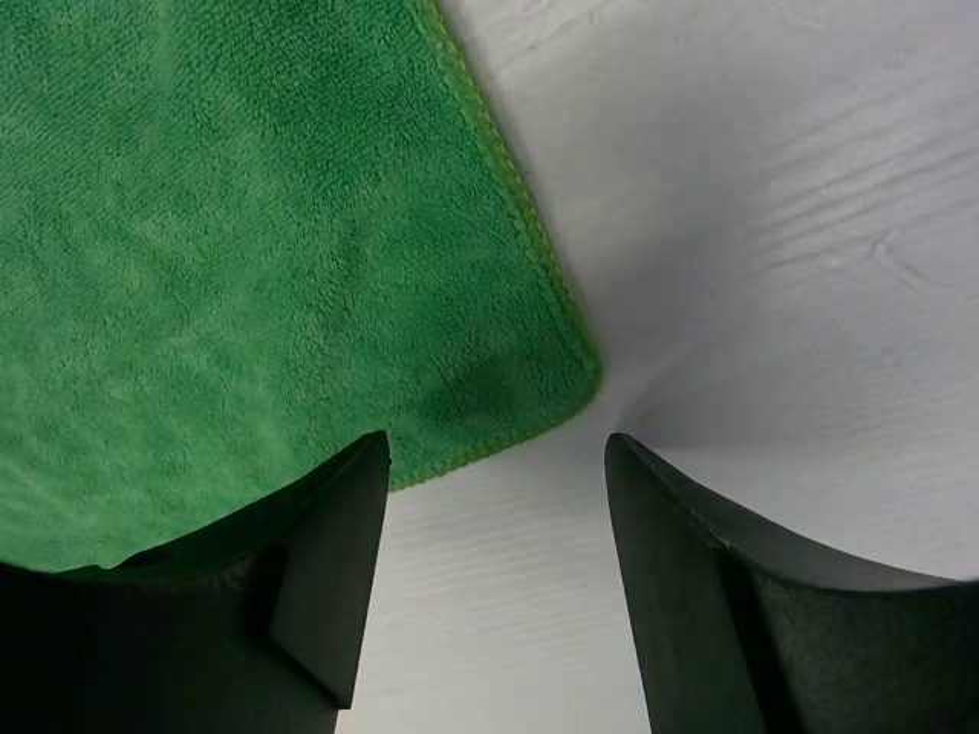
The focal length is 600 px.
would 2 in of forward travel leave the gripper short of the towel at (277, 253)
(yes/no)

no

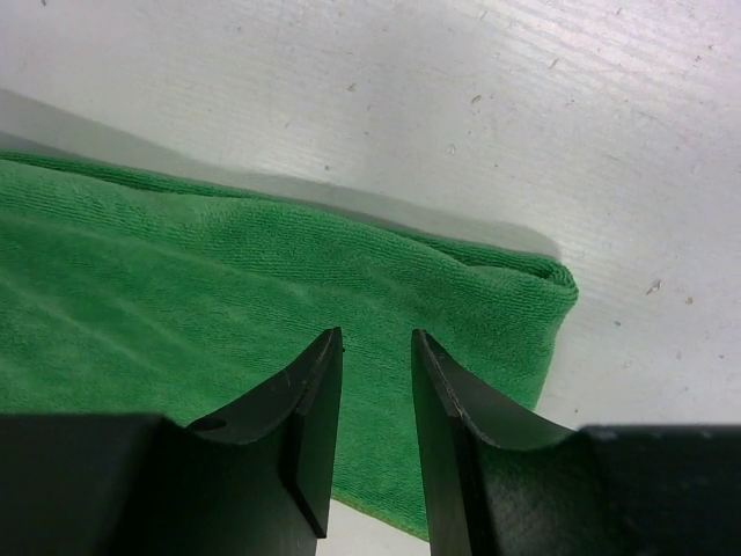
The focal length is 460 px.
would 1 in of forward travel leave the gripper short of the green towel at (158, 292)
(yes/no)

yes

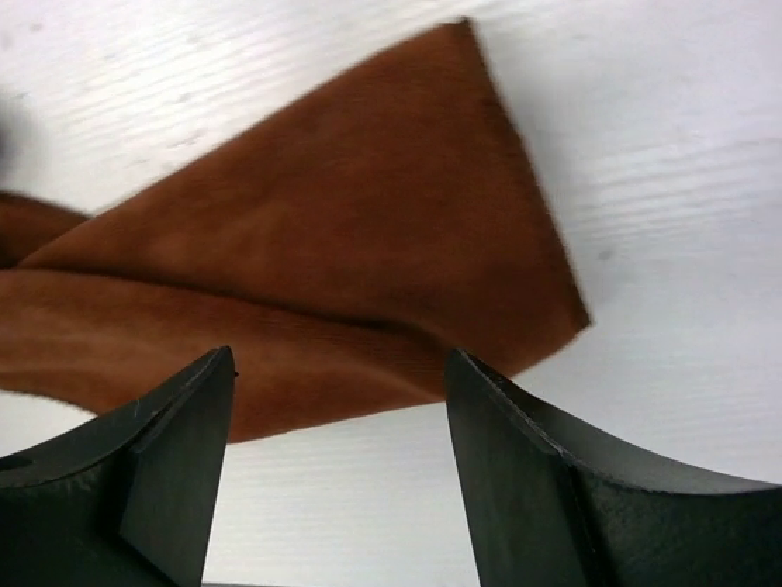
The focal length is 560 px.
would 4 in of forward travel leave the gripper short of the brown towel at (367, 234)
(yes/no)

no

